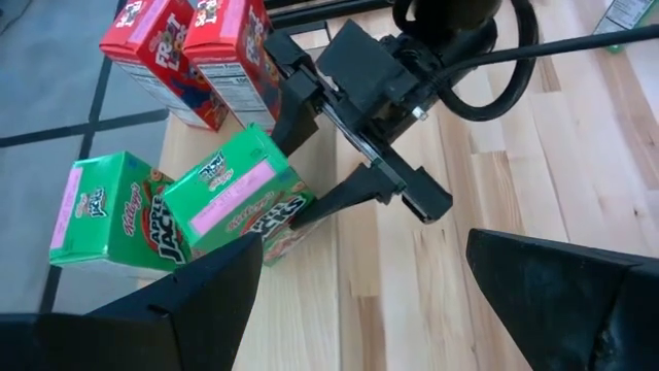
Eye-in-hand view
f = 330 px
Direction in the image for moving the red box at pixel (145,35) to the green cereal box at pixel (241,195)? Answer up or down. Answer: down
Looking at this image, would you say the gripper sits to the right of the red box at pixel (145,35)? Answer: Yes.
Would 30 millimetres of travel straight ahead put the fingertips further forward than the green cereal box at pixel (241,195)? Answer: No.
